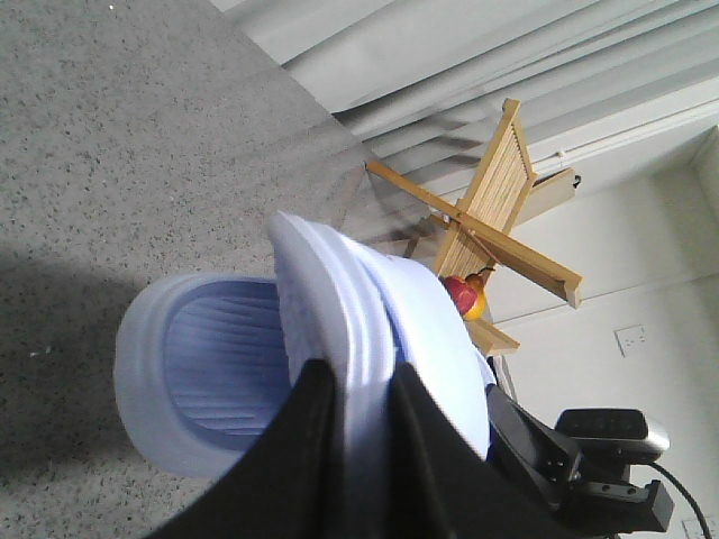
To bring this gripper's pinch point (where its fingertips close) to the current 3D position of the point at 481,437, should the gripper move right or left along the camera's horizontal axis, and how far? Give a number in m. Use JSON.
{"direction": "right", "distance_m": 0.034}

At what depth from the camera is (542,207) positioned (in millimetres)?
1527

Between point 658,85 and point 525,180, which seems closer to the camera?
point 658,85

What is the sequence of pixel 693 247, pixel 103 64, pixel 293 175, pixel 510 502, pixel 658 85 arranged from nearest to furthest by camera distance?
1. pixel 510 502
2. pixel 103 64
3. pixel 293 175
4. pixel 658 85
5. pixel 693 247

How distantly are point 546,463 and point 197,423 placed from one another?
232 mm

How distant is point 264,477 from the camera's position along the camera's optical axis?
7.2cm

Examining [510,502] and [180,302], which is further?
[180,302]

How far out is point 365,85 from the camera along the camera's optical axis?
0.800 m

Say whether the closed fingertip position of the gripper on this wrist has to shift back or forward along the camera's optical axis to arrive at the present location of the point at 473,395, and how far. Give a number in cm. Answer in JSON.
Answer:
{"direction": "forward", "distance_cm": 4.3}

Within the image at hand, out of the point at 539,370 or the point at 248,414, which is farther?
the point at 539,370

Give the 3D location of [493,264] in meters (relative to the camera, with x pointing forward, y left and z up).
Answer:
(1.168, -0.281, -0.037)

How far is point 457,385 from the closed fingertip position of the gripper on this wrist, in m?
0.044

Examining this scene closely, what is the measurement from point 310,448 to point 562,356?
170.3cm

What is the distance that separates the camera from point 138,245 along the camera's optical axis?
354 millimetres

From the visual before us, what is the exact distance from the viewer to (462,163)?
1183mm

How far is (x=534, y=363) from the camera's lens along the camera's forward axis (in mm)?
1666

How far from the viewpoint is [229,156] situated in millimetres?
498

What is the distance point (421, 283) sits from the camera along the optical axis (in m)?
0.159

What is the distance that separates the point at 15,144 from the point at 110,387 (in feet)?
0.450

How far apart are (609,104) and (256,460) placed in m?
1.166

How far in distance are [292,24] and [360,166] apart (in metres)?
0.280

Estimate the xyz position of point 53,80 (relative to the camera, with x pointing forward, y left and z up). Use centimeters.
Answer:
(33.0, 18.1, 9.9)

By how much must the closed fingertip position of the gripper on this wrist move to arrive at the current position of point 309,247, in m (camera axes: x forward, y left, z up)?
(0.004, 0.011, 0.033)

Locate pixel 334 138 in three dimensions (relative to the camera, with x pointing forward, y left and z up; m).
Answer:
(0.799, 0.038, 0.157)

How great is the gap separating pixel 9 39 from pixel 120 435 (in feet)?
0.737

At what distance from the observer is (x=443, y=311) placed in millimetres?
161

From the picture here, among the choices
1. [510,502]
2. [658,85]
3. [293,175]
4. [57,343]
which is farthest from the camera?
[658,85]
